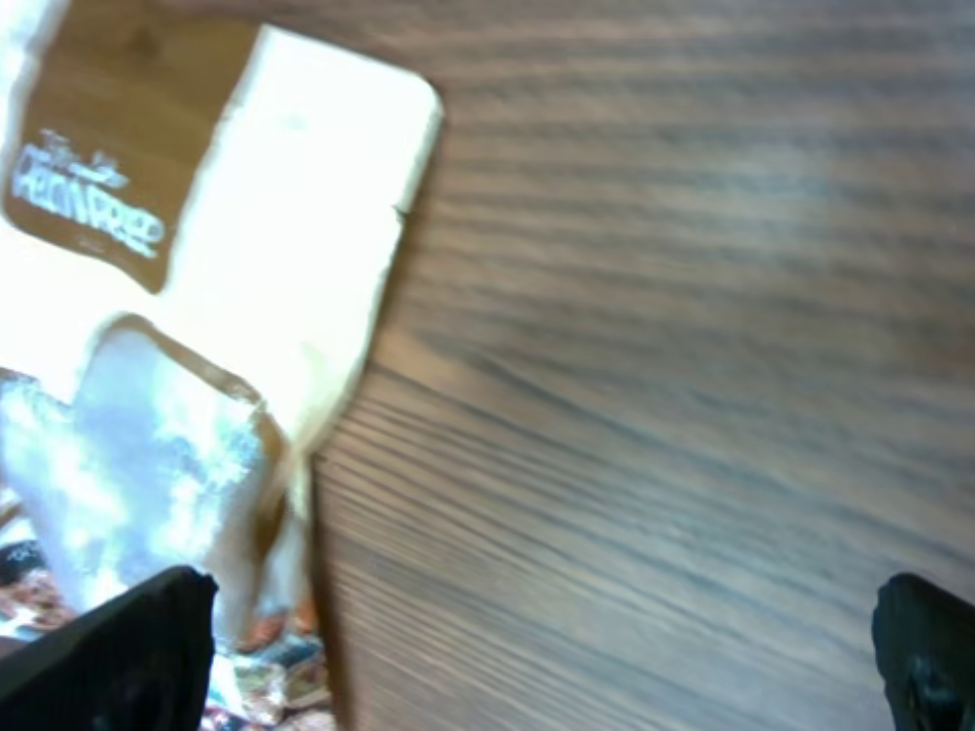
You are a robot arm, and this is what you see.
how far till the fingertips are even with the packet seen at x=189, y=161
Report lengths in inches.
Along the gripper's pointing direction, the packet seen at x=189, y=161 lies ahead of the fingertips by 3.1 inches.
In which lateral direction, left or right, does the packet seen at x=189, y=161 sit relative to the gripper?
To line up with the packet seen at x=189, y=161, the gripper must shift left.
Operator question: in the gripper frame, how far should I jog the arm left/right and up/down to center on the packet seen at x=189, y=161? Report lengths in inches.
To line the gripper up with the packet seen at x=189, y=161 in its own frame, it should move 3.3 inches to the left and 2.0 inches up.
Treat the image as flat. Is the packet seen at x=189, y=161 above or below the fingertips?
In the image, the packet seen at x=189, y=161 is above the fingertips.
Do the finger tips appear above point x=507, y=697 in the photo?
Yes.
